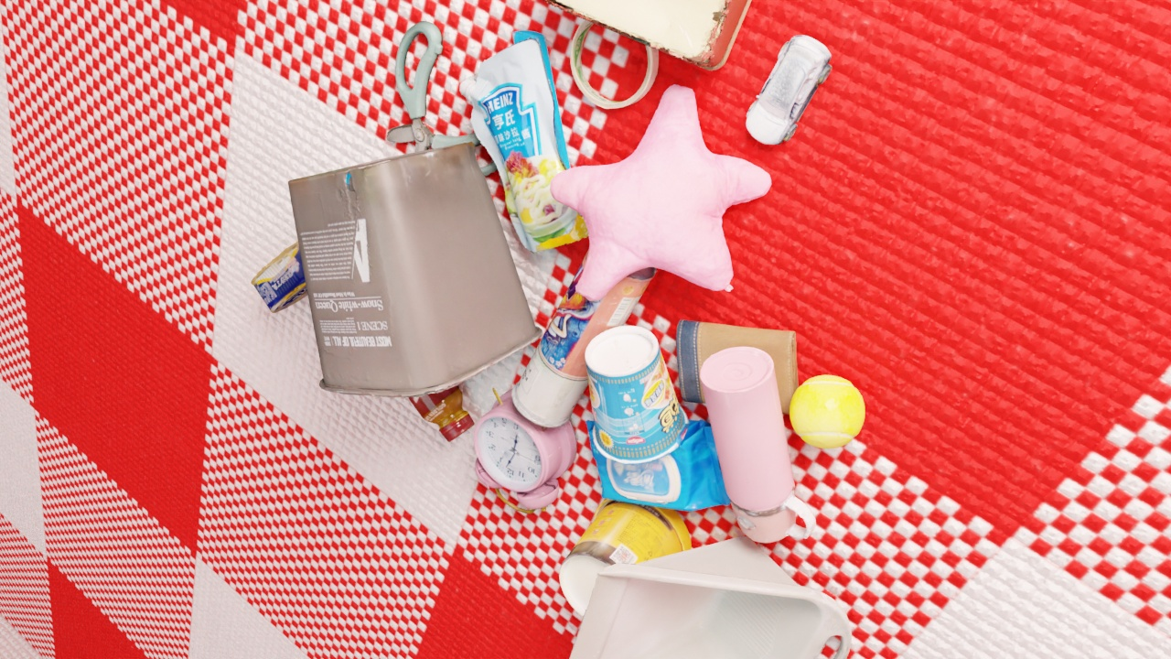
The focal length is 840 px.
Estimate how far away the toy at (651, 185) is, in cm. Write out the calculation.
Edges: (550, 184), (772, 184)
Physical size across the view ≈ 19.6 cm
Size in pixels = 772 - 550 = 222 px
Depth = focal length · physical size / size in pixels = 840 · 19.6 / 222 = 74.2 cm
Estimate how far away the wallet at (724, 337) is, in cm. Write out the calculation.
Edges: (677, 360), (797, 373)
Physical size across the view ≈ 11.5 cm
Size in pixels = √((797 - 677)² + (373 - 360)²) = 121 px
Depth = focal length · physical size / size in pixels = 840 · 11.5 / 121 = 79.8 cm
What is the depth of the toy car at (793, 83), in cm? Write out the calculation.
Edges: (817, 40), (757, 141)
Physical size across the view ≈ 9.6 cm
Size in pixels = √((817 - 757)² + (141 - 40)²) = 117 px
Depth = focal length · physical size / size in pixels = 840 · 9.6 / 117 = 68.9 cm
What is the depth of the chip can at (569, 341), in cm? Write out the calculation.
Edges: (643, 268), (550, 428)
Physical size across the view ≈ 18.9 cm
Size in pixels = √((643 - 550)² + (428 - 268)²) = 185 px
Depth = focal length · physical size / size in pixels = 840 · 18.9 / 185 = 85.8 cm
